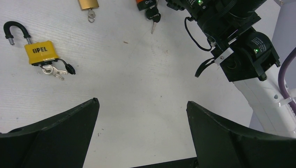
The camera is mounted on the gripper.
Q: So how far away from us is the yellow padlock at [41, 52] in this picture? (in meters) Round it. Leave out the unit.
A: 0.27
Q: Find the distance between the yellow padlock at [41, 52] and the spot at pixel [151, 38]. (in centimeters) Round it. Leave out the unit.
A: 25
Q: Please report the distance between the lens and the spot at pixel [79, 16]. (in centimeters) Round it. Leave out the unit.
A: 31
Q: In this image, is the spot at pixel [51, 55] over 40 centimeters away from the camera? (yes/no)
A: no
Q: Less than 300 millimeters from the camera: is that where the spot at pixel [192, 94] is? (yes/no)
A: no
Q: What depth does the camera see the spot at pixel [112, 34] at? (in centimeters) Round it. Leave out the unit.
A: 35
